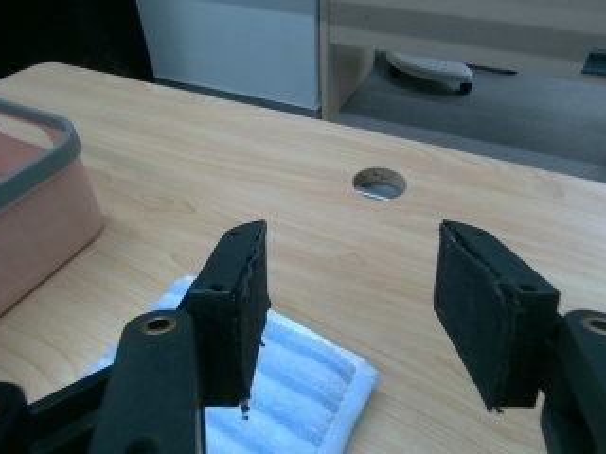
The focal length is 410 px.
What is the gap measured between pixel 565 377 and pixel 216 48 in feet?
5.49

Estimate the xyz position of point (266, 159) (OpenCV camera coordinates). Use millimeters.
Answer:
(-36, -67, 414)

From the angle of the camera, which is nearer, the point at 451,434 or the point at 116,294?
the point at 451,434

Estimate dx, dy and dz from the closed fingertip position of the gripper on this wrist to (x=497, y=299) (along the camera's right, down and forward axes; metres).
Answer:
(0.020, 0.006, -0.043)

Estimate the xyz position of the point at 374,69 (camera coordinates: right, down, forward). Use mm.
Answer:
(339, -752, 1940)

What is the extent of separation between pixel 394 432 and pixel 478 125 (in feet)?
5.10

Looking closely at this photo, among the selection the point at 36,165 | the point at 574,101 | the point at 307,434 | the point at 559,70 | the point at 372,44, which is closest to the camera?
the point at 307,434

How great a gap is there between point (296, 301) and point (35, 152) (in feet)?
0.85

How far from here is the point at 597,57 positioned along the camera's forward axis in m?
1.07

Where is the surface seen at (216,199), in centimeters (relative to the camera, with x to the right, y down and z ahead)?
(-7.6, -2.4, 37.0)

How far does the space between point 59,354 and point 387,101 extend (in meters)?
1.66

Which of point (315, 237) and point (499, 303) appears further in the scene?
point (315, 237)

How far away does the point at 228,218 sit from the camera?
35.2 centimetres

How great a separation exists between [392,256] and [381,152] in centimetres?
14.3

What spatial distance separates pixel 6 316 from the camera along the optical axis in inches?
11.29

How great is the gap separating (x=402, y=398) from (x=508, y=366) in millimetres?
183

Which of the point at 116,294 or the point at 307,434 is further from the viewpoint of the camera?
the point at 116,294

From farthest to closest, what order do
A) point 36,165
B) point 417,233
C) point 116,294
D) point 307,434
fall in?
point 417,233, point 116,294, point 36,165, point 307,434

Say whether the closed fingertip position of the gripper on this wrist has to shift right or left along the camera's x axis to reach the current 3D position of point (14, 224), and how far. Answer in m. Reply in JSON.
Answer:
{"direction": "left", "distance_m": 0.196}

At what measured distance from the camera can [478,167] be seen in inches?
15.50

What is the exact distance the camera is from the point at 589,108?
1620 mm

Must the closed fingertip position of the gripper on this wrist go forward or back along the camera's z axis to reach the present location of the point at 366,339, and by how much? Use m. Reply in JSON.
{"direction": "forward", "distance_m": 0.151}

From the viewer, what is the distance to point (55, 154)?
0.904ft

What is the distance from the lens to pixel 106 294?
0.30 meters

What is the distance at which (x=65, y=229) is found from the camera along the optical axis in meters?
0.31

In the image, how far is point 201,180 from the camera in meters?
0.39

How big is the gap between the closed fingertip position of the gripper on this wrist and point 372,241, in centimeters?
21.8
